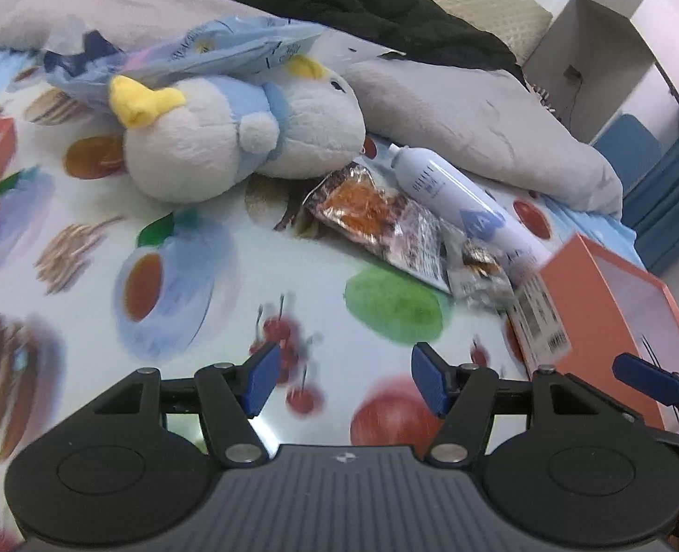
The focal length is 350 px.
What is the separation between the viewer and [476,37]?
2.000 ft

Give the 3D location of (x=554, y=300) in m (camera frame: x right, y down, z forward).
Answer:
(0.204, 0.025, 0.286)

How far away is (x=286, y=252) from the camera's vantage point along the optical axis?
27.8 cm

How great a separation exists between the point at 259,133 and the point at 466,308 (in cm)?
24.3

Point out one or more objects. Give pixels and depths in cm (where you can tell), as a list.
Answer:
- bedsheet (236, 274): 24.7 cm
- pale blue bag (199, 53): 21.2 cm
- foil snack packet (381, 223): 32.3 cm
- smaller clear-wrapped snack (481, 272)

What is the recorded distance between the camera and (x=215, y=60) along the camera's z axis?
21.0 centimetres

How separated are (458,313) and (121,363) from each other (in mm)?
280

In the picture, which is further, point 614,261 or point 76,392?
point 614,261

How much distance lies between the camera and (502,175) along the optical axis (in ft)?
1.614

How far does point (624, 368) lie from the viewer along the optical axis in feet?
0.534

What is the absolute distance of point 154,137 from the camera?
19.3 cm

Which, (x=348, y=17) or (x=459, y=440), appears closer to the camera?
(x=459, y=440)

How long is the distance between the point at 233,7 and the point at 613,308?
0.617 meters

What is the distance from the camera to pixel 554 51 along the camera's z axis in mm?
1454

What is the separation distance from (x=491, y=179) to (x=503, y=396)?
49.3 centimetres

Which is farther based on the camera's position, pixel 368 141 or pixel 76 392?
pixel 368 141

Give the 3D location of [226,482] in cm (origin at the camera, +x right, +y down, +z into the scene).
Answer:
(-2.0, 3.6, 5.1)

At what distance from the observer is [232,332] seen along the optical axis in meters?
0.220
